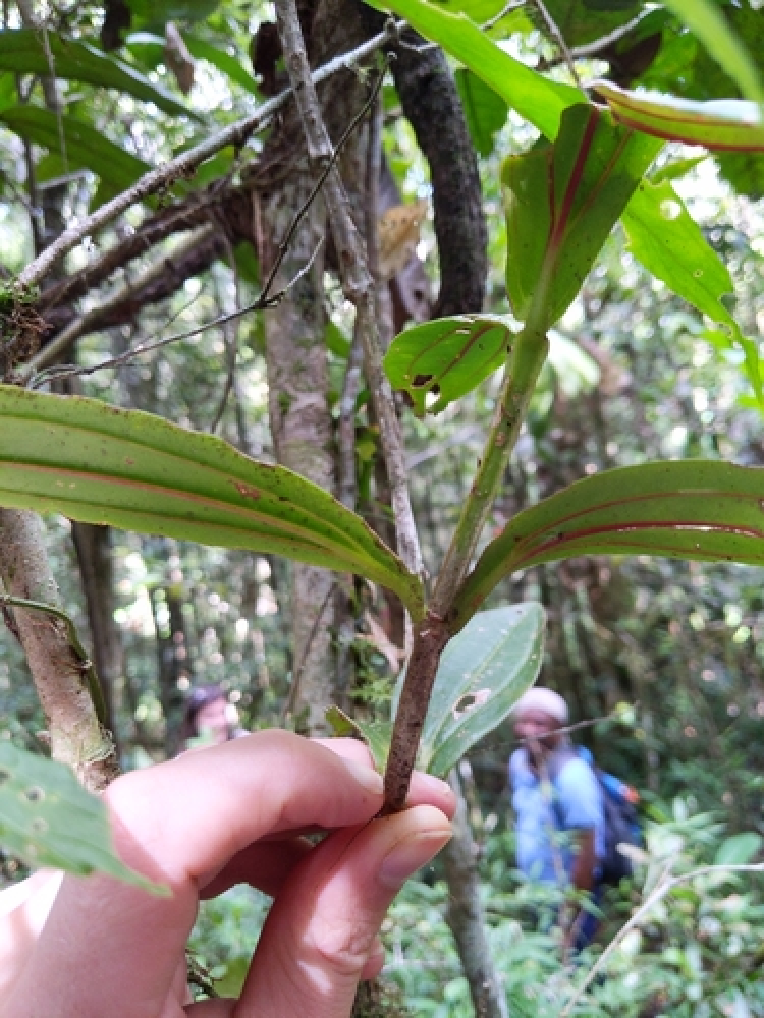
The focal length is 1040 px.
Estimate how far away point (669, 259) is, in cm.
102.6
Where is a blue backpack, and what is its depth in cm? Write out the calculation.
Location: (614, 815)
Edges: (583, 748), (632, 876)
Size in the image = sqrt((632 - 583)**2 + (876 - 748)**2) = 137 px
Actual size ~ 46.7 cm
Distance from the camera = focal length * actual size / size in the image = 1040 * 46.7 / 137 = 354.5 cm
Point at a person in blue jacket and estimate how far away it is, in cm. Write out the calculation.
Location: (557, 807)
Edges: (534, 687), (581, 945)
Size in the image = sqrt((581 - 534)**2 + (945 - 687)**2) = 262 px
Actual size ~ 83.7 cm
Distance from the camera = focal length * actual size / size in the image = 1040 * 83.7 / 262 = 332.2 cm
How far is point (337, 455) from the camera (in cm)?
145.8
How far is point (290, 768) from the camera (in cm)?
95.2
